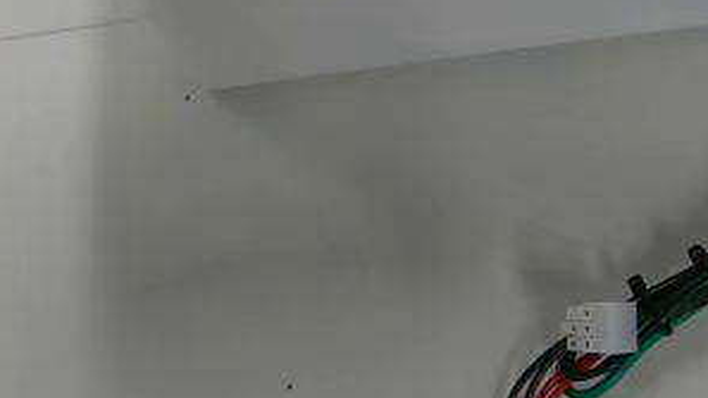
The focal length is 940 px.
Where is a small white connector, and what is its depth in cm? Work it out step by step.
Location: (585, 327)
Endpoints: (561, 331), (635, 327)
Span in pixels = √((635 − 561)² + (331 − 327)²) = 74 px
Physical span ≈ 2.1 cm
Depth = focal length × physical span ÷ span in pixels = 940 × 2.1 ÷ 74 = 26.7 cm
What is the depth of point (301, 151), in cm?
32.4
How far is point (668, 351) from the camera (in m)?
0.285
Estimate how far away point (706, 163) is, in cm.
31.0
